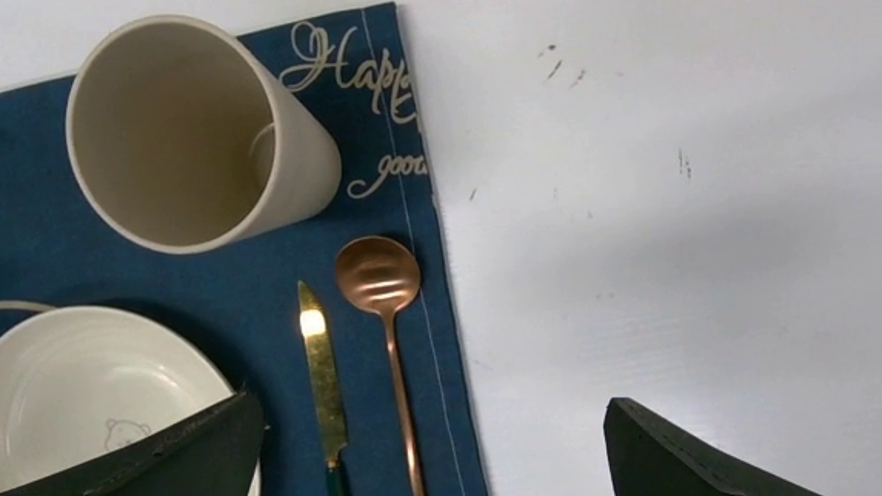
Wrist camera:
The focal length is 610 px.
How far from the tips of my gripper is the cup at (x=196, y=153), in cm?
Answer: 22.3 centimetres
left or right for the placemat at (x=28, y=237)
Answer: Left
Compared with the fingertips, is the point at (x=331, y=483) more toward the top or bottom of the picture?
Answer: Bottom
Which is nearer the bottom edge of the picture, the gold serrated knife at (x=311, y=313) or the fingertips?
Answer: The fingertips
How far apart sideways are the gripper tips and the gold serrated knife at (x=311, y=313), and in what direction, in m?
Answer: Left 0.081 metres
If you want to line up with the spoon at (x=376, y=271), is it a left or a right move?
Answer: Left
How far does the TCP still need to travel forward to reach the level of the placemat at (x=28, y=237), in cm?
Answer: 20.2 centimetres
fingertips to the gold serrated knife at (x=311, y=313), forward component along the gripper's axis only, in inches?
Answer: 6.4 inches
